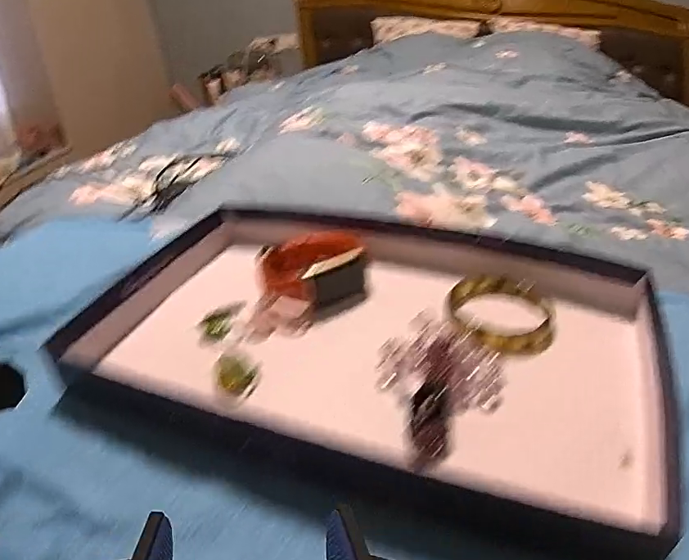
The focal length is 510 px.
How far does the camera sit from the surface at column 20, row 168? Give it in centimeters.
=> around 207.2 cm
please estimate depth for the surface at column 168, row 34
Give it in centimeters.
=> around 263.5 cm
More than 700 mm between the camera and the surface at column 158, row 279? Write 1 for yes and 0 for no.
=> 0
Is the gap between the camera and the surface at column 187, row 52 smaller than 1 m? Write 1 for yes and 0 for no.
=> 0
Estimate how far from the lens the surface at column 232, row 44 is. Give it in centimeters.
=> around 253.7 cm
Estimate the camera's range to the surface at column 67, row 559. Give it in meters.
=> around 0.152 m
